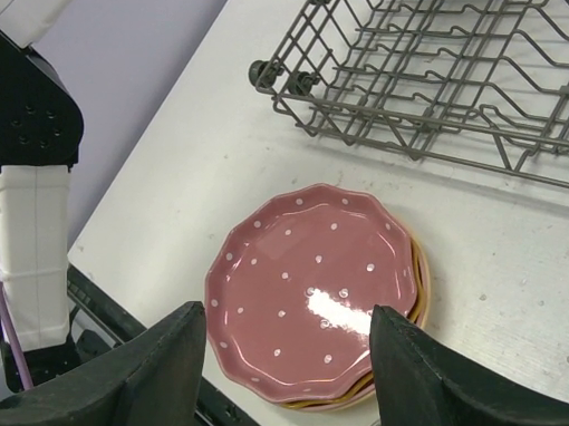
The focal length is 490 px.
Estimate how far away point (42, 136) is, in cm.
35.4
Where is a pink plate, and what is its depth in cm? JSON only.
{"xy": [314, 259], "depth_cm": 43.9}
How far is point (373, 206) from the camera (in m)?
0.419
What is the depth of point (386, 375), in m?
0.121
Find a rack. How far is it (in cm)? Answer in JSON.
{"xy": [461, 75], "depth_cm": 49.2}
